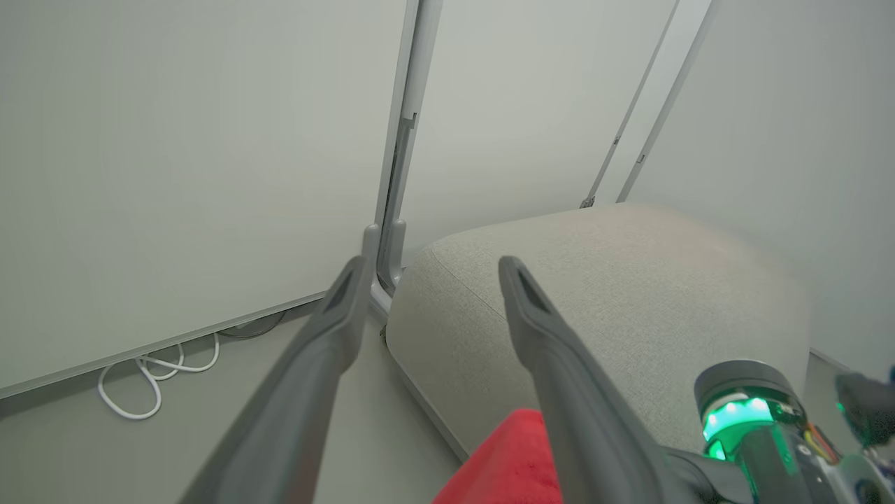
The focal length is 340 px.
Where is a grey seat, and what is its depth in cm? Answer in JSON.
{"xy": [679, 302], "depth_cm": 53.1}
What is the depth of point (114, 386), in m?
0.585
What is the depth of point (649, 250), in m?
0.681
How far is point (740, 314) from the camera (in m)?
0.550
